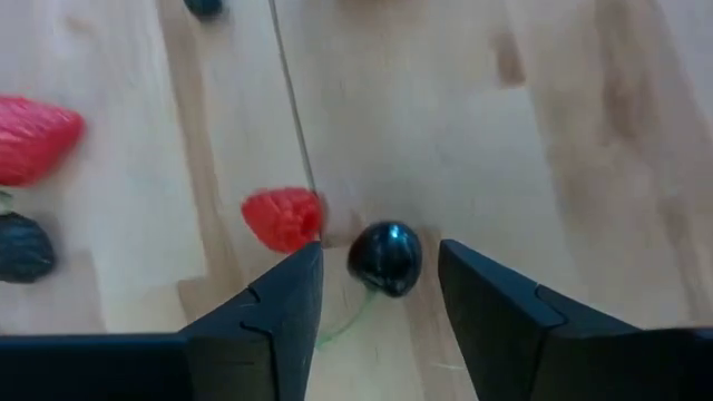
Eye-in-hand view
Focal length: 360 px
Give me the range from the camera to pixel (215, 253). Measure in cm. 13.6
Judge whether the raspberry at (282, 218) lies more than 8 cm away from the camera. yes
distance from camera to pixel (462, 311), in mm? 93
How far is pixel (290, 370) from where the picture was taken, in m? 0.069
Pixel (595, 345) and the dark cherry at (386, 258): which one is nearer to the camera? pixel (595, 345)
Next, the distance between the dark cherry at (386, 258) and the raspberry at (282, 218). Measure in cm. 3.6
